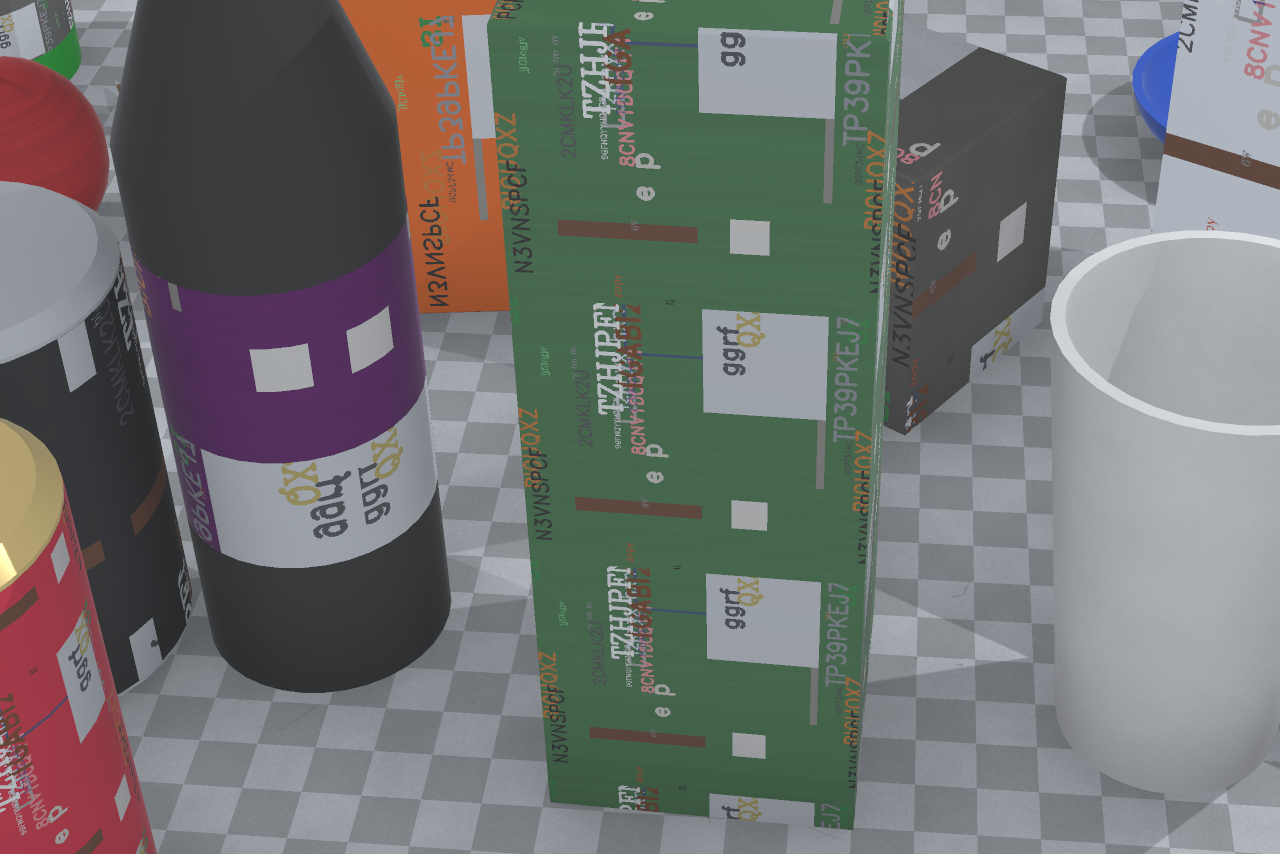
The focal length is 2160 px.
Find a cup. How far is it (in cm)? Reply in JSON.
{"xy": [1168, 508], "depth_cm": 42.6}
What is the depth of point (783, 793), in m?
0.473
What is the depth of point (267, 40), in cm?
42.4
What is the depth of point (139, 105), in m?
0.434
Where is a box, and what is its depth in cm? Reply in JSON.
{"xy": [700, 387], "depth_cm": 40.8}
